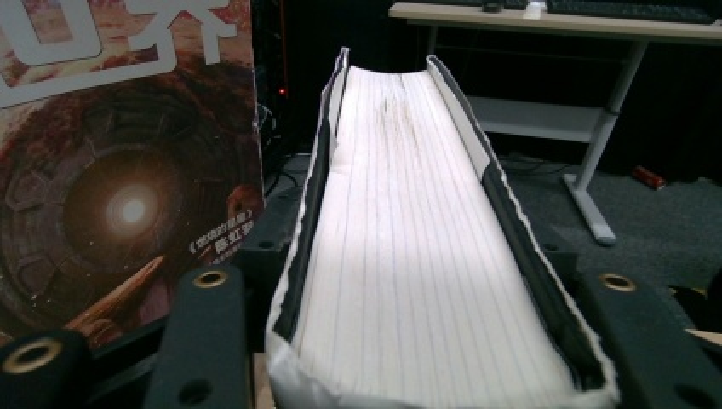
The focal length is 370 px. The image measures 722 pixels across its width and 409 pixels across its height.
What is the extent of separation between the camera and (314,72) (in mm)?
1680

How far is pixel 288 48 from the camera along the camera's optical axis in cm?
169.6

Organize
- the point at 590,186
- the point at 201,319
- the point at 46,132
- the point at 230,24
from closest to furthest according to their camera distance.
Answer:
the point at 201,319, the point at 46,132, the point at 230,24, the point at 590,186

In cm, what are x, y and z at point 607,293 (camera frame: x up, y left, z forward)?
(-1.6, -4.3, 6.5)

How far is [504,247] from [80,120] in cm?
13.5

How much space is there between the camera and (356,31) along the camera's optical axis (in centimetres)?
137.3

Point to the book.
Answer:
(418, 256)

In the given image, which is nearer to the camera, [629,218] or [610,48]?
[610,48]

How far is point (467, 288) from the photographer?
0.080m

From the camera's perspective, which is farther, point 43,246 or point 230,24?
point 230,24

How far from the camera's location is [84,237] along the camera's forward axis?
0.131 metres

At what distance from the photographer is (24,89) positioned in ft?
0.346

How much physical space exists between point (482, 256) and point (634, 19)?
1.372 meters

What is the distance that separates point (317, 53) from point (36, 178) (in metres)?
1.630

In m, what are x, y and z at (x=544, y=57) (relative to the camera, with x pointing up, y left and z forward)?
(0.589, -0.736, 1.470)

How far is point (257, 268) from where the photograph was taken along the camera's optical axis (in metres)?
0.077

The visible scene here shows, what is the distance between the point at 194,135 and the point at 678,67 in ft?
6.743

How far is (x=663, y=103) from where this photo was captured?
5.350 feet
